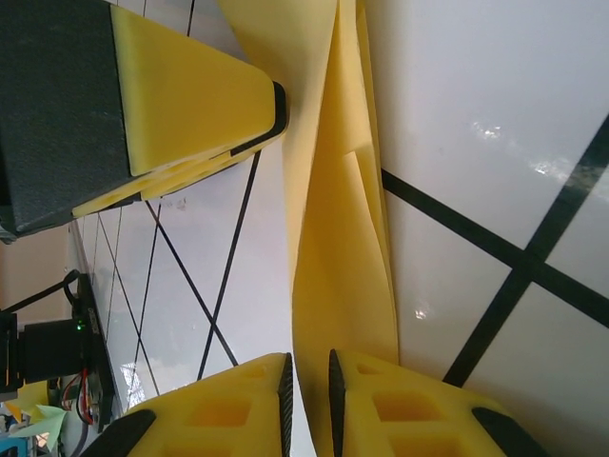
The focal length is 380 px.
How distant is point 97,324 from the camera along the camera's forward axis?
1.412ft

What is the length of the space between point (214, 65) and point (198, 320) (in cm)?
13.5

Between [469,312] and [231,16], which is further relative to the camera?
[231,16]

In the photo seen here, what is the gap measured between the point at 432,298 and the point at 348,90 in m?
0.054

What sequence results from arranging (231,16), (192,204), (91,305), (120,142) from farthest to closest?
(91,305), (192,204), (231,16), (120,142)

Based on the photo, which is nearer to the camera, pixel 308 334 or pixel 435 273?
pixel 435 273

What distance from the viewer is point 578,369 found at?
2.41 inches

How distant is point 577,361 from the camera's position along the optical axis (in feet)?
0.201

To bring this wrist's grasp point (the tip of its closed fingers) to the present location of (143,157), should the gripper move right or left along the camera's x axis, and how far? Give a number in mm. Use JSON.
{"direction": "left", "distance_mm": 39}

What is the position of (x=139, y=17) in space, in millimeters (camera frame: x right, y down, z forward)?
(-35, -46, 80)

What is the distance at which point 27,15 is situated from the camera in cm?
7.9

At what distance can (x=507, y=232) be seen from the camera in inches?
2.75

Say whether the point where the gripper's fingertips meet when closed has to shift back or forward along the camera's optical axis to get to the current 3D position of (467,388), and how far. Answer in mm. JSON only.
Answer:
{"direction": "back", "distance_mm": 17}

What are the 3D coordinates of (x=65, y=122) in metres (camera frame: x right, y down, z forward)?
(-0.054, -0.025, 0.084)

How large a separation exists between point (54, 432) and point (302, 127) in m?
0.921

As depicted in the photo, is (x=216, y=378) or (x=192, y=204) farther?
(x=192, y=204)

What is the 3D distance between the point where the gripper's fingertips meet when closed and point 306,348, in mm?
14

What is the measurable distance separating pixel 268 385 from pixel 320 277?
39 mm

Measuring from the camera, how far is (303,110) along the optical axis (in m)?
0.109

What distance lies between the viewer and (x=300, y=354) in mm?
108

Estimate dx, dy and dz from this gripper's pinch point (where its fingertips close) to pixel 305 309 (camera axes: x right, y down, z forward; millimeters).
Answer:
(-2, -12, 16)

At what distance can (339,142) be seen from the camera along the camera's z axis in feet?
0.318

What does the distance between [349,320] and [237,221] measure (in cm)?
7.5

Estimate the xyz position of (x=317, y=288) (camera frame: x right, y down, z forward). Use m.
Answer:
(0.004, 0.016, 0.106)

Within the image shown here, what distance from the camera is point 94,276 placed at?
0.456 metres

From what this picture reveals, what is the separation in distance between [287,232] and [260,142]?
0.030 meters

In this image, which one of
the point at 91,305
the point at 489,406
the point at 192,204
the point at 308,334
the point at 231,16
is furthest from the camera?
the point at 91,305
